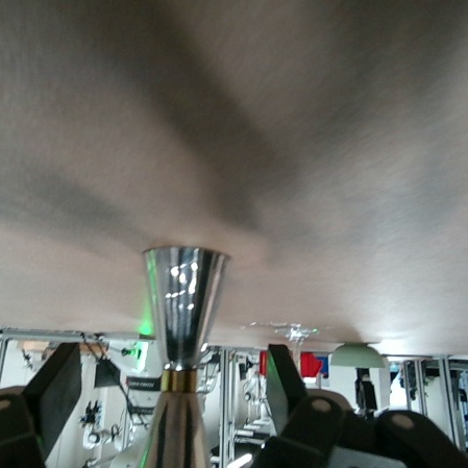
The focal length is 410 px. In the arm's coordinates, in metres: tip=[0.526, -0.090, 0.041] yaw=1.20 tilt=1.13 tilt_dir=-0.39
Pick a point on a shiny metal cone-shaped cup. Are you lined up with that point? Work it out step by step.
Shiny metal cone-shaped cup: pixel (185, 274)
Going straight down, the gripper lands at: (172, 375)
Gap right in the image ≈ 0.004 m
Gap up in the image ≈ 0.011 m
Image right, in the arm's axes = (cos(yaw), sin(yaw)) = (cos(1.20), sin(1.20)) = (0.362, 0.932)
Image up, in the arm's axes = (-sin(yaw), cos(yaw)) = (-0.932, 0.362)
Move = gap right × image right + gap up × image up = 0.004 × (0.362, 0.932) + 0.011 × (-0.932, 0.362) = (-0.009, 0.008) m
Goal = tip + move = (0.526, -0.090) + (-0.009, 0.008) = (0.517, -0.082) m
Distance to move = √((-0.009)² + 0.008²) = 0.012 m
Lined up (within 0.02 m)? 0.012 < 0.02, so yes
